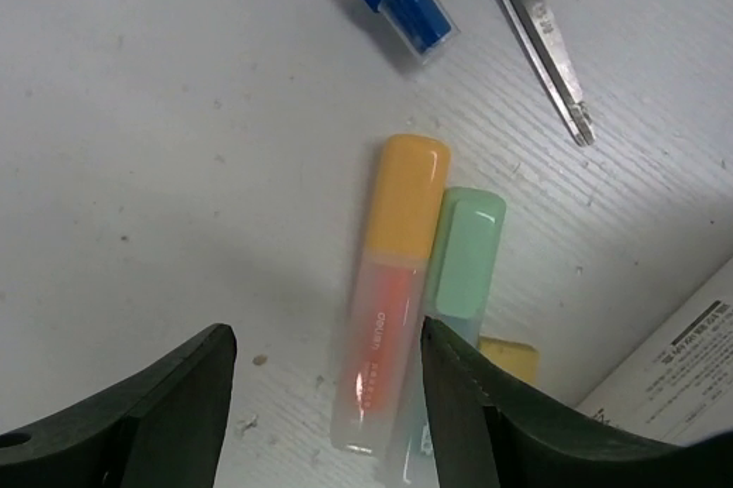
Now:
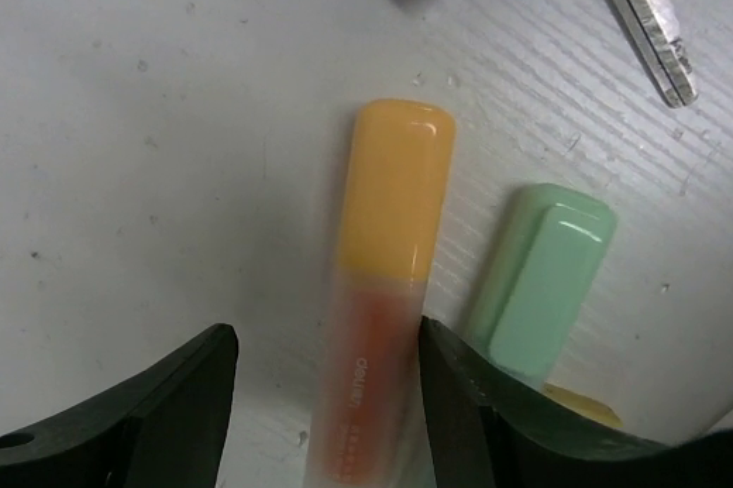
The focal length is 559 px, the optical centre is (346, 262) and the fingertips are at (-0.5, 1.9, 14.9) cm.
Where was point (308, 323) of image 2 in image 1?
[340, 286]
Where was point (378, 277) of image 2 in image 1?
[396, 255]
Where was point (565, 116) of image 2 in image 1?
[510, 149]
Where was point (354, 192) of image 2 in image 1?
[377, 195]
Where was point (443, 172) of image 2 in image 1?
[441, 184]
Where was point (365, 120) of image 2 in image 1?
[390, 148]
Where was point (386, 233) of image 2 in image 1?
[400, 223]
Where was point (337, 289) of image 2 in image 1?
[365, 263]
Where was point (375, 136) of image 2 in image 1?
[397, 158]
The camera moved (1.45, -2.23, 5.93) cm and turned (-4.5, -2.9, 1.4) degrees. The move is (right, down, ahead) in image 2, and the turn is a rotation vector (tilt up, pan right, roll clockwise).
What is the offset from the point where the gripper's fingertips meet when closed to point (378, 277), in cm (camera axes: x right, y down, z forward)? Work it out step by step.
In image 1: (396, 255)
Lens distortion: small
With the camera's turn undone = (396, 255) rotated by (4.5, 2.9, -1.4) degrees = (424, 209)
Shift in y = 209 - 277 = -68 px
Pixels from centre = 209 - 262 = -53 px
Depth = (focal length · move down - pixels from centre · move ahead) / shift = (559 · (-2.23) - (-53) · 5.93) / (-68) = (-1246.57 - (-314.29)) / (-68) = -932.28 / (-68) = 13.7 cm
Right of the camera = (x - centre x) · depth / focal length = (378 - 346) · 13.7 / 559 = 0.8 cm
Down from the camera = (y - centre y) · depth / focal length = (277 - 262) · 13.7 / 559 = 0.4 cm
Offset = (right, down, depth) - fingertips = (0.8, 0.4, 13.7) - (-0.5, 1.9, 14.9) = (1.3, -1.5, -1.2) cm
Would the fingertips close on that exact spot? no
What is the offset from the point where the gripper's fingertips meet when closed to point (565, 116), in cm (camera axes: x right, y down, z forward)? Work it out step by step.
In image 1: (510, 149)
Lens distortion: small
With the camera's turn undone = (510, 149) rotated by (4.5, 2.9, -1.4) degrees = (541, 96)
Shift in x = 541 - 565 = -24 px
Pixels from centre = 541 - 346 = 195 px
Depth = (focal length · move right - pixels from centre · move ahead) / shift = (559 · 1.45 - 195 · 5.93) / (-24) = (810.55 - 1156.35) / (-24) = -345.8 / (-24) = 14.4 cm
Right of the camera = (x - centre x) · depth / focal length = (565 - 346) · 14.4 / 559 = 5.6 cm
Down from the camera = (y - centre y) · depth / focal length = (116 - 262) · 14.4 / 559 = -3.8 cm
Offset = (right, down, depth) - fingertips = (5.6, -3.8, 14.4) - (-0.5, 1.9, 14.9) = (6.1, -5.7, -0.5) cm
Would the fingertips close on that exact spot? no
